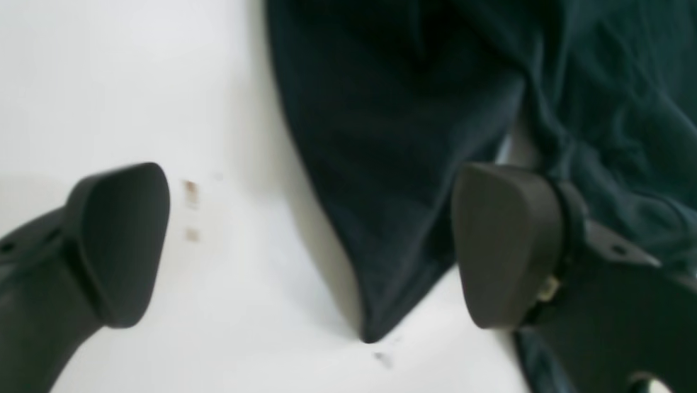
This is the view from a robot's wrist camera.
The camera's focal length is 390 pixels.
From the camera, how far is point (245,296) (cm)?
15.2 centimetres
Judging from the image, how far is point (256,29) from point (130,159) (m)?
0.068 metres
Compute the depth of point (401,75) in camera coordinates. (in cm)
18.1 centimetres
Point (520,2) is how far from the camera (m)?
0.211 metres
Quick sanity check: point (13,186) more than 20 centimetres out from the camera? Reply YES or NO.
NO
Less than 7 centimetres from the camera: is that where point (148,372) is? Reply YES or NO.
NO
